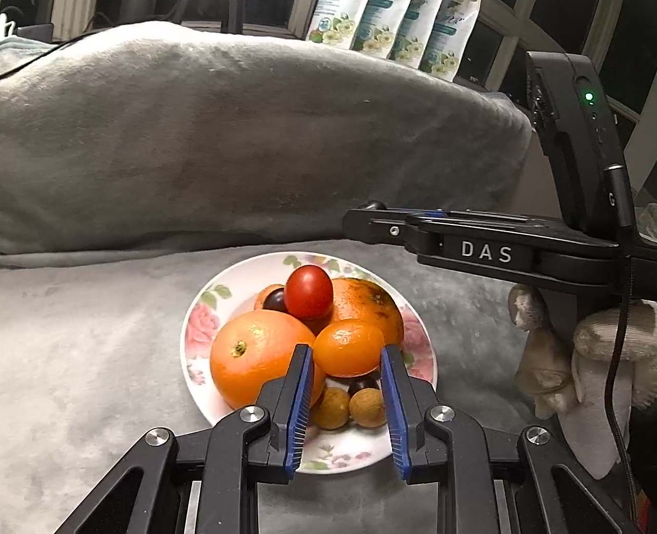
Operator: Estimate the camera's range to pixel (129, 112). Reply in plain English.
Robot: The camera is separated from pixel (129, 112) by 184 millimeters.
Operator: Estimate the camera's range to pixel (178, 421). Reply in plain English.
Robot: The camera is separated from pixel (178, 421) by 173 millimeters.
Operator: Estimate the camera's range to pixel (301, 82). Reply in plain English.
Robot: The camera is separated from pixel (301, 82) by 229 millimeters.
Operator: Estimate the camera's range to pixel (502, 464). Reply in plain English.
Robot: The camera is separated from pixel (502, 464) by 60 millimeters.
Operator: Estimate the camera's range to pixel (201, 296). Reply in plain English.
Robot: The camera is separated from pixel (201, 296) by 218 millimeters.
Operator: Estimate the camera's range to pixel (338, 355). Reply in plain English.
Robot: The camera is separated from pixel (338, 355) by 116 millimeters.
